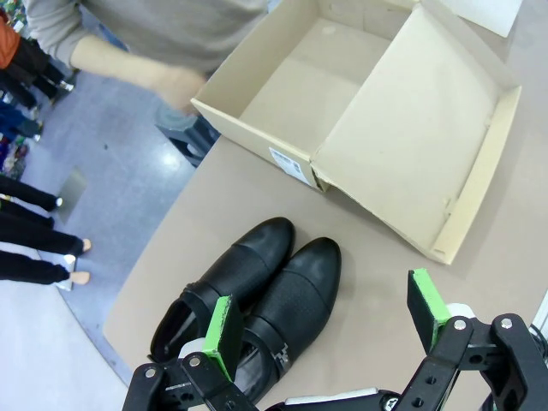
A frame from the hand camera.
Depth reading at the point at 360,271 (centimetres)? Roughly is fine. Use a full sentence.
Relative to the camera, the point at 360,271 sits at a depth of 42 cm.

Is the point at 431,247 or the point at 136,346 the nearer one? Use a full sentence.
Looking at the point at 431,247 and the point at 136,346, what sits nearer the lens is the point at 431,247.

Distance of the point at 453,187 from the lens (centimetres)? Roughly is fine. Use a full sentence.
From the lens, the point at 453,187 is about 40 cm away.

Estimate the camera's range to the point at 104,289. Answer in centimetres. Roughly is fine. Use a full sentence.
The point at 104,289 is at a depth of 167 cm.

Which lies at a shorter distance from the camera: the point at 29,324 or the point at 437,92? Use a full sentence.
Looking at the point at 29,324 and the point at 437,92, the camera sits closer to the point at 437,92.

